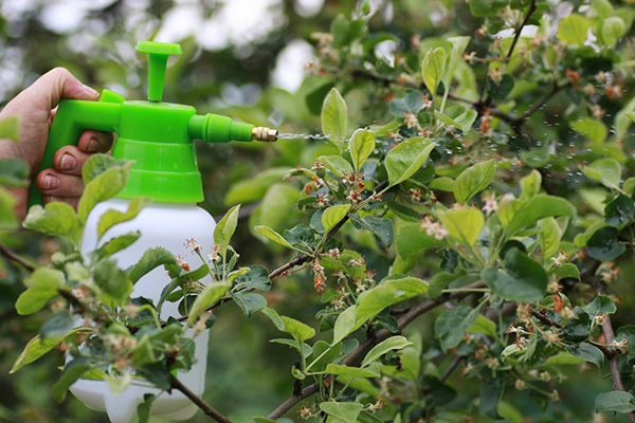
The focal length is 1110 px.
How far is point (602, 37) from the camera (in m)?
1.23
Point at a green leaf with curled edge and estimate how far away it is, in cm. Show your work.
Position in the image: (103, 186)
Edges: (77, 215), (127, 162)
Size in pixels = √((127 - 77)² + (215 - 162)²) = 73 px
Physical size ≈ 5.2 cm
Distance = focal length × physical size / size in pixels = 1110 × 5.2 / 73 = 79.1 cm
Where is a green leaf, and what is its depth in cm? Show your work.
Position in the image: (531, 210)
Edges: (499, 217), (570, 204)
Size in pixels = √((570 - 499)² + (217 - 204)²) = 72 px
Physical size ≈ 5.2 cm
Distance = focal length × physical size / size in pixels = 1110 × 5.2 / 72 = 80.2 cm
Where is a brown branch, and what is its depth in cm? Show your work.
Position in the image: (377, 341)
Edges: (267, 417), (481, 281)
Size in pixels = √((481 - 267)² + (417 - 281)²) = 254 px
Physical size ≈ 22.3 cm
Distance = focal length × physical size / size in pixels = 1110 × 22.3 / 254 = 97.5 cm
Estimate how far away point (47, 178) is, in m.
1.11
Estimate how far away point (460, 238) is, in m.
0.79
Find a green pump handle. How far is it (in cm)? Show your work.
Position in the image: (147, 134)
Edges: (50, 130), (274, 139)
Size in pixels = √((274 - 50)² + (139 - 130)²) = 224 px
Physical size ≈ 19.8 cm
Distance = focal length × physical size / size in pixels = 1110 × 19.8 / 224 = 98.1 cm
